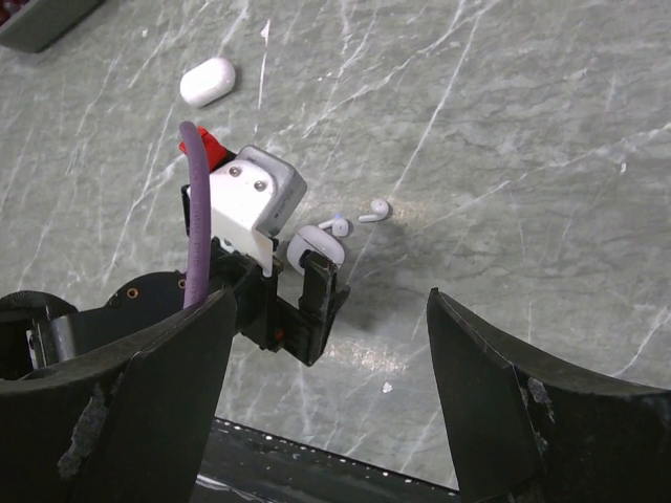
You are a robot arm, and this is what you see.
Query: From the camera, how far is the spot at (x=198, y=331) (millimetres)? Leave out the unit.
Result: 114
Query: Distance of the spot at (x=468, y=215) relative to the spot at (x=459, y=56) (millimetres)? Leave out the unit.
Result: 143
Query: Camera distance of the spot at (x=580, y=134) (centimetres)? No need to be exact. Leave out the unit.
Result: 33
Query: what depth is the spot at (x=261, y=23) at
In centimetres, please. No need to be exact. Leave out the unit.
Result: 44
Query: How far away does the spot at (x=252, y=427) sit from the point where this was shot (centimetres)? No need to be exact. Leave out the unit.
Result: 42
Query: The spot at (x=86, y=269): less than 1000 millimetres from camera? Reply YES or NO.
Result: YES
